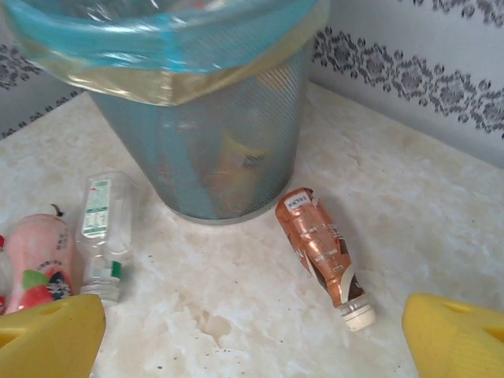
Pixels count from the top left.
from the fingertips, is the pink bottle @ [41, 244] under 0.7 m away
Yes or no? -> Yes
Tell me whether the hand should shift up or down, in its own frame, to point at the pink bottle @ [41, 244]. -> Down
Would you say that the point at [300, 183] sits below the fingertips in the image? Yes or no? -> No
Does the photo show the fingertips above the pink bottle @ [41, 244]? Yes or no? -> No
